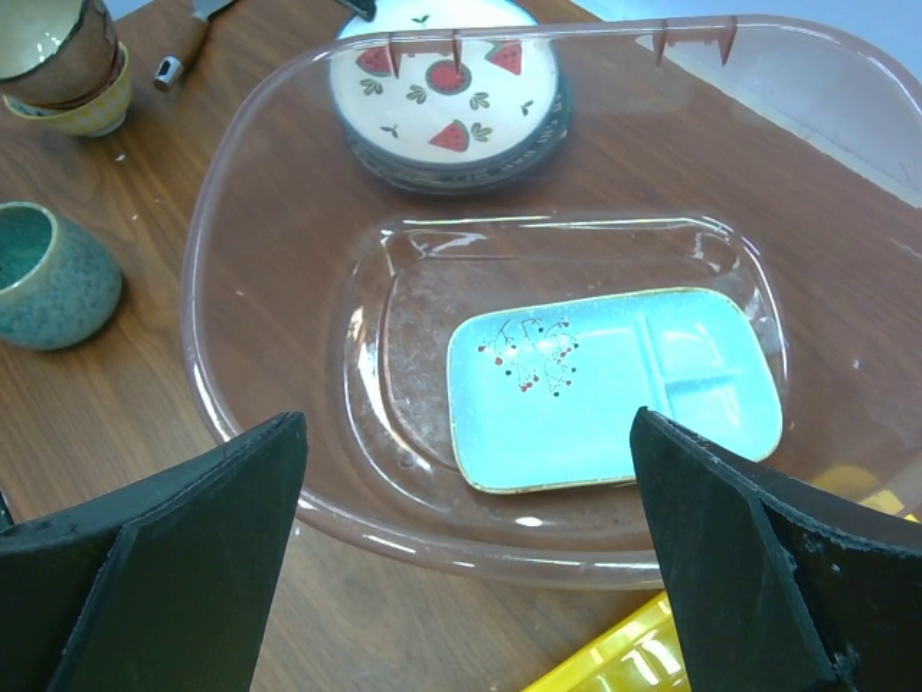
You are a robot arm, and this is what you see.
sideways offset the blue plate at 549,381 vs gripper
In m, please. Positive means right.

0.057

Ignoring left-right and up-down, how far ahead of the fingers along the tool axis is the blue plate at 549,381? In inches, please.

6.6

